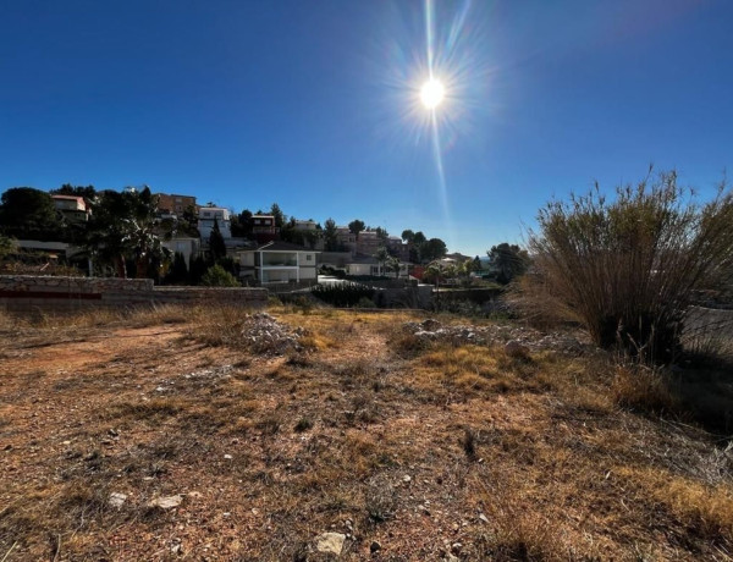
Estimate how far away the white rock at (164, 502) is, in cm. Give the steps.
Endpoints: (147, 504), (182, 500)
Physical span ≈ 18.0 cm
Span in the image = sqrt((182 - 147)^2 + (504 - 500)^2) = 35 px
Focal length ≈ 350 px
Distance = focal length * physical span / span in the image = 350 * 18.0 / 35 = 180.0 cm
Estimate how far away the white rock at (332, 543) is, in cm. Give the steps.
Endpoints: (315, 543), (344, 543)
Physical span ≈ 12.8 cm
Span in the image = 344 - 315 = 29 px
Distance = focal length * physical span / span in the image = 350 * 12.8 / 29 = 154.5 cm
